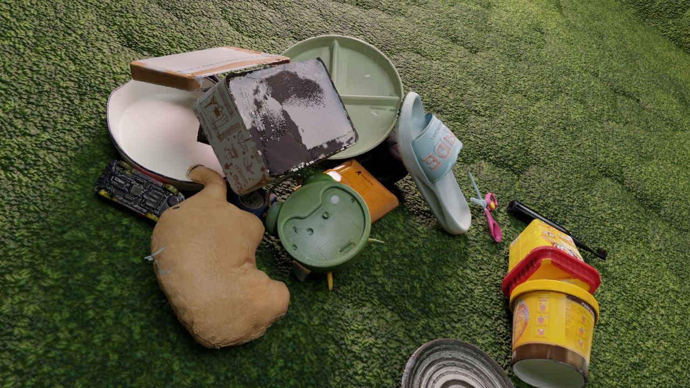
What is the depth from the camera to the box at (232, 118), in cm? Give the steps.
Edge pixels: (131, 76), (329, 76)
Physical size across the view ≈ 25.3 cm
Apparent size = 329 - 131 = 198 px
Focal length ≈ 490 px
Distance = focal length * physical size / apparent size = 490 * 25.3 / 198 = 62.6 cm
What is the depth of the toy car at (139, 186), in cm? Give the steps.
Edge pixels: (106, 166), (180, 202)
Physical size across the view ≈ 10.0 cm
Apparent size = sqrt((180 - 106)^2 + (202 - 166)^2) = 82 px
Distance = focal length * physical size / apparent size = 490 * 10.0 / 82 = 59.8 cm
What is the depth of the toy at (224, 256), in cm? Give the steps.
Edge pixels: (190, 167), (277, 320)
Physical size across the view ≈ 19.9 cm
Apparent size = sqrt((277 - 190)^2 + (320 - 167)^2) = 176 px
Distance = focal length * physical size / apparent size = 490 * 19.9 / 176 = 55.4 cm
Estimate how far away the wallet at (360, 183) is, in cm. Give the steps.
Edge pixels: (339, 164), (387, 213)
Physical size across the view ≈ 10.0 cm
Apparent size = sqrt((387 - 339)^2 + (213 - 164)^2) = 69 px
Distance = focal length * physical size / apparent size = 490 * 10.0 / 69 = 71.0 cm
